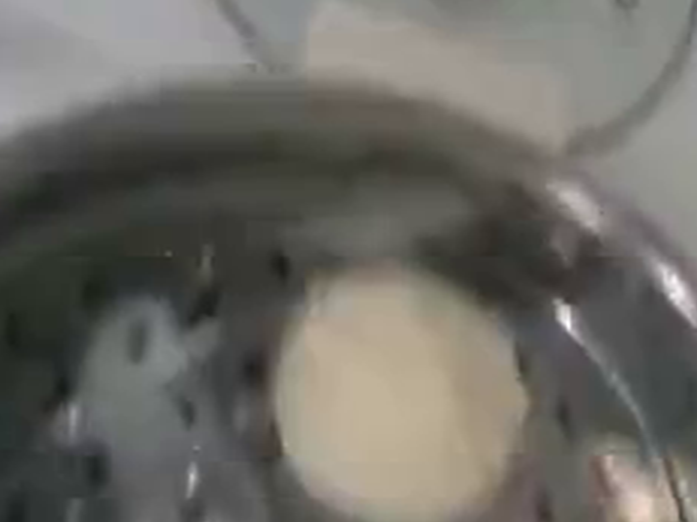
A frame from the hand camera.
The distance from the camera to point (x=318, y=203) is 12.5 in.
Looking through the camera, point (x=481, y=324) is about 11.4 in away.
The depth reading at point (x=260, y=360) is 12.1 in.
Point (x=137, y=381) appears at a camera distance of 11.7 in.
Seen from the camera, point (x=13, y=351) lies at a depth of 11.5 in.
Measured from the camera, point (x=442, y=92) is 10.8 in away.
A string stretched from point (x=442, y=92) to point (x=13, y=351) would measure 5.5 in.
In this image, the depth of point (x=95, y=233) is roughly 11.9 in.
